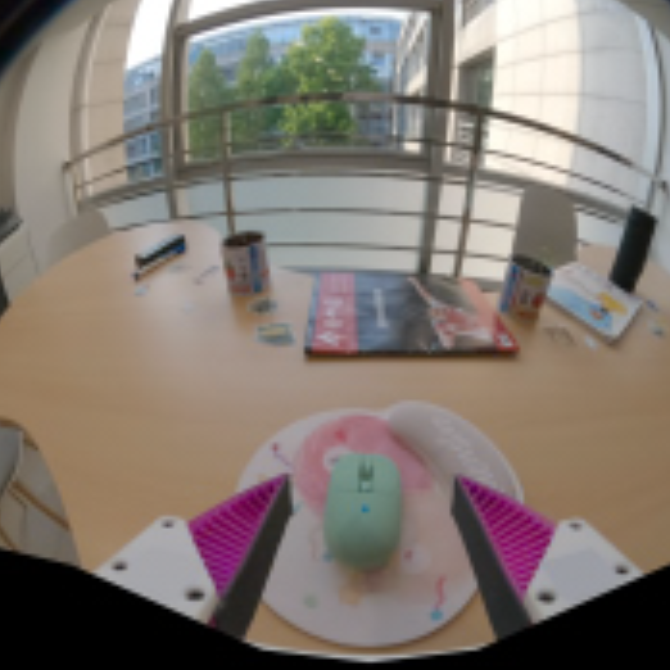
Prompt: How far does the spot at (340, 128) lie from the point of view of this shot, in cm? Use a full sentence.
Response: The spot at (340, 128) lies at roughly 152.5 cm from the camera.

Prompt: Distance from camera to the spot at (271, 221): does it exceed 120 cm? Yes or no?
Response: yes

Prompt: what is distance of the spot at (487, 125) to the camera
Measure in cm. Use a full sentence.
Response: Looking through the camera, the spot at (487, 125) is about 134.1 cm away.

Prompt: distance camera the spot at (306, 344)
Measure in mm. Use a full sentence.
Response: From the viewpoint of this photo, the spot at (306, 344) is 412 mm away.

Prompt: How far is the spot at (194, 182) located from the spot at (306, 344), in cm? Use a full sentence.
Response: distance from the spot at (194, 182) to the spot at (306, 344) is roughly 182.0 cm

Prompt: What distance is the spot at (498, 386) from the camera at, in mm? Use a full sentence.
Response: The depth of the spot at (498, 386) is 358 mm.

